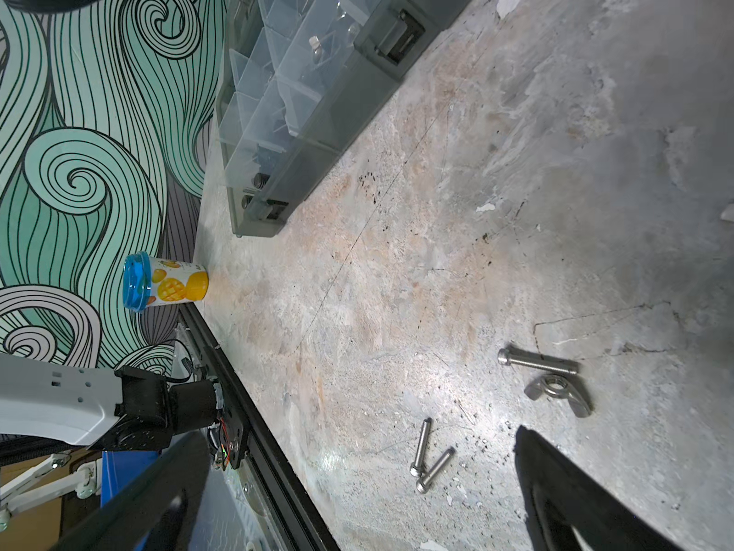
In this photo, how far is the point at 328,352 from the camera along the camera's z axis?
29.0 centimetres

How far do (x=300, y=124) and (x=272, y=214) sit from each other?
107 millimetres

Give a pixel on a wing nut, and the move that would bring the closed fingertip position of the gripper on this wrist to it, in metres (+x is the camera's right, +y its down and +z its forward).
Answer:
(557, 389), offset (0.097, 0.002, 0.061)

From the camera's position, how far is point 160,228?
24.51 inches

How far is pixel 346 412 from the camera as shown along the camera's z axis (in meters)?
0.269

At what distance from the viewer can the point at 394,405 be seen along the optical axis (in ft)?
0.761

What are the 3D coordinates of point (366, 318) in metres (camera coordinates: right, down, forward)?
(0.000, 0.033, 0.256)

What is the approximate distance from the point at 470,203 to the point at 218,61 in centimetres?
65.5

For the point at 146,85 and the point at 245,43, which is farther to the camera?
the point at 146,85

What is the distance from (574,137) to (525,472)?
0.476ft

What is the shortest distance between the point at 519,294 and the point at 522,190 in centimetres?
5.3

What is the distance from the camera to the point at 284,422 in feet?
1.119

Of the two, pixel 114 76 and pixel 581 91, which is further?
pixel 114 76

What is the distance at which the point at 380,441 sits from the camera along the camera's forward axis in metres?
0.240

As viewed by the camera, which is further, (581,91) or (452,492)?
(452,492)

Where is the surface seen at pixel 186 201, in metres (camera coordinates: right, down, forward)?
(-0.385, -0.146, 0.637)

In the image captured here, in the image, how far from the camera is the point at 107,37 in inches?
19.41

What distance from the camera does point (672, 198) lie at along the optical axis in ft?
0.436
